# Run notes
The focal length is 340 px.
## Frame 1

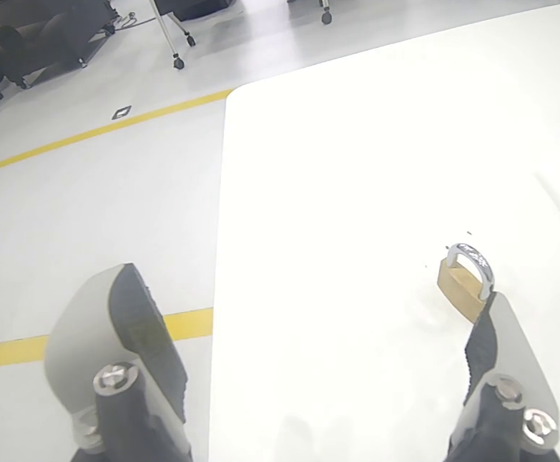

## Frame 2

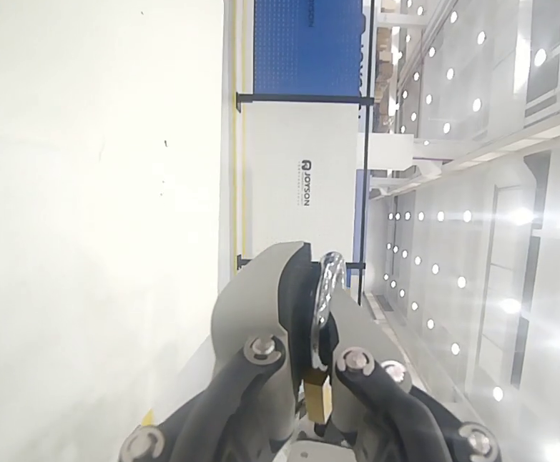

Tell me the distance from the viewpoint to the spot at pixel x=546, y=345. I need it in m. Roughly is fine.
About 3.8 m.
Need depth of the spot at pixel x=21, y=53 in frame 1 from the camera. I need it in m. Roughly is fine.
About 3.3 m.
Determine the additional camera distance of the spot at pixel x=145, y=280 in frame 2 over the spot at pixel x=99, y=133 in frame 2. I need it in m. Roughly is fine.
About 0.1 m.
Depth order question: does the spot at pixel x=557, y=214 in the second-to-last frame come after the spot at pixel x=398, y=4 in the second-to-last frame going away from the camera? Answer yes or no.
No.
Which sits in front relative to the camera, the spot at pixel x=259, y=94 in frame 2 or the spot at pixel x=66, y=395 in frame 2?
The spot at pixel x=66, y=395 in frame 2.
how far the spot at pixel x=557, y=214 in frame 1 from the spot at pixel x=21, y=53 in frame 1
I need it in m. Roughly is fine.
About 4.3 m.
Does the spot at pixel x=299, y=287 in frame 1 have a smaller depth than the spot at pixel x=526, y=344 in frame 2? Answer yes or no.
Yes.
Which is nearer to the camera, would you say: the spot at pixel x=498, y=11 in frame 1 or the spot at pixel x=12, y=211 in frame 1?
The spot at pixel x=498, y=11 in frame 1.
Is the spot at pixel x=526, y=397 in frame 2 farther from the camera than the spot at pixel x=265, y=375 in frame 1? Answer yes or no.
Yes.
